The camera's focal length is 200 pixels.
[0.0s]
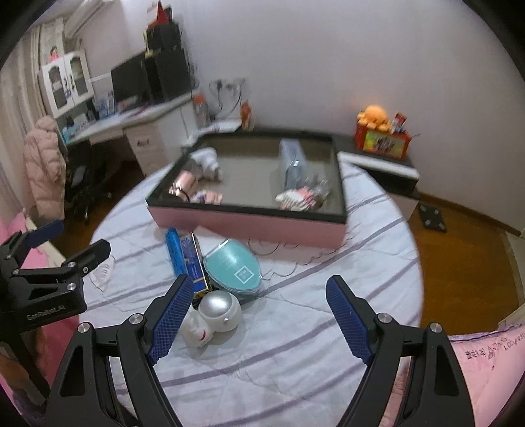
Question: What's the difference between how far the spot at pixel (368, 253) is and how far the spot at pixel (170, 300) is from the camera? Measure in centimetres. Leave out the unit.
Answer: 15.1

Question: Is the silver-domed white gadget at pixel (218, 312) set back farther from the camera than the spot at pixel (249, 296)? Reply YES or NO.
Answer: NO.

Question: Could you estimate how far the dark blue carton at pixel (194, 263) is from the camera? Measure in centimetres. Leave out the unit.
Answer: 21.9

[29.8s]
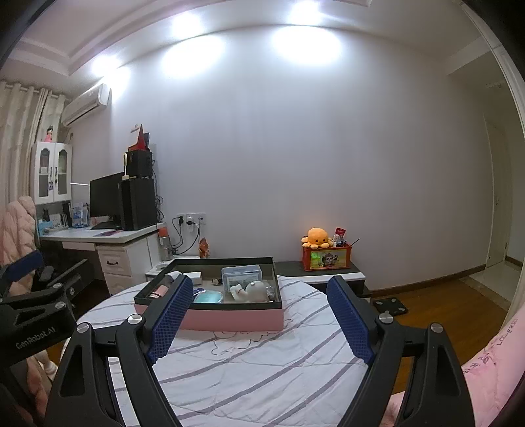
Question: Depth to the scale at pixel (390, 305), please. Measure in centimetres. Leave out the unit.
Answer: 131.7

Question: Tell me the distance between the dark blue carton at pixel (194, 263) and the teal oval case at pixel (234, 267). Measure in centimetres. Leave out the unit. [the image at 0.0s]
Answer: 4.8

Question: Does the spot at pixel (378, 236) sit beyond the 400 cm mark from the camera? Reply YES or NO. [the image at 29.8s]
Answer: NO.

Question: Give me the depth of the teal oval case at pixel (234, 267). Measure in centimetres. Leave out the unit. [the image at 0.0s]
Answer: 21.5

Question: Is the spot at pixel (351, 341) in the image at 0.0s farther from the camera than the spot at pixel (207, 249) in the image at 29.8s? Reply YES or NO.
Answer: NO.

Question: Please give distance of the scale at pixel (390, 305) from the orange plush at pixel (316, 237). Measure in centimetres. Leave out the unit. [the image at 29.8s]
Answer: 92.0

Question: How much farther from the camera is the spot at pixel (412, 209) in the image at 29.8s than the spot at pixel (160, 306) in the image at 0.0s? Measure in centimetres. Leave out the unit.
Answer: 130.5

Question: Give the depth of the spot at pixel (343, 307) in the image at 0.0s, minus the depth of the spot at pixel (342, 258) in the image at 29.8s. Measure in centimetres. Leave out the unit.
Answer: -119.5

